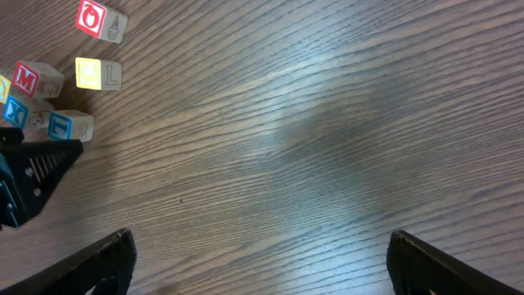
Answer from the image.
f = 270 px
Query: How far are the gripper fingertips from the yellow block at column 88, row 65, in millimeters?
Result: 267 mm
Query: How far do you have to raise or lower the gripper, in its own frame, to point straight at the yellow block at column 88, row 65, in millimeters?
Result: 36 mm up
